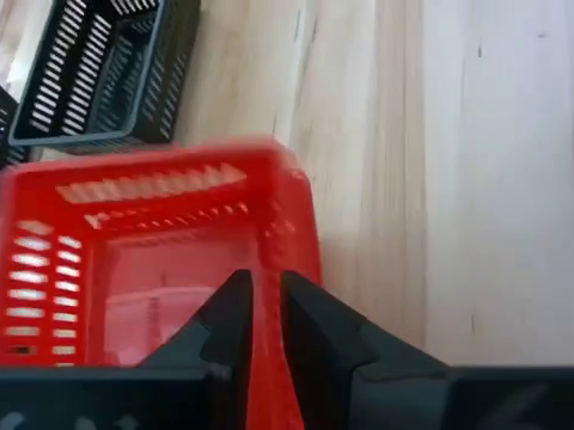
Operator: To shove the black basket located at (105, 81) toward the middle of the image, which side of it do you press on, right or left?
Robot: Left.
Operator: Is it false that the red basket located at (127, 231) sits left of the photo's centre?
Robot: No.
